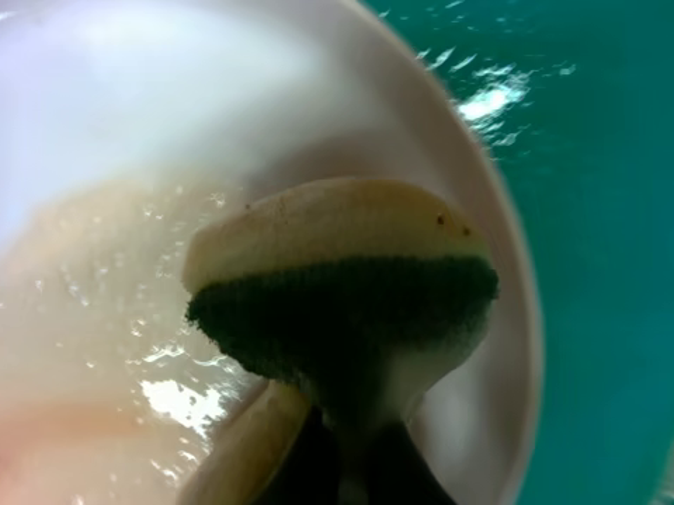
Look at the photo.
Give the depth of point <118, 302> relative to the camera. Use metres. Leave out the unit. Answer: 0.118
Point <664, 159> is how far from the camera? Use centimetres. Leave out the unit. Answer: 10.5
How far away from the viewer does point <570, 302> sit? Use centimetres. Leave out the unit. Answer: 11.3
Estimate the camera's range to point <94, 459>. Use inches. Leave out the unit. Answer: 4.9
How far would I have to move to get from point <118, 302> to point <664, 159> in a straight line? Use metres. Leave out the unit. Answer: 0.139
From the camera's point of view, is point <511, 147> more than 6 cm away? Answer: Yes
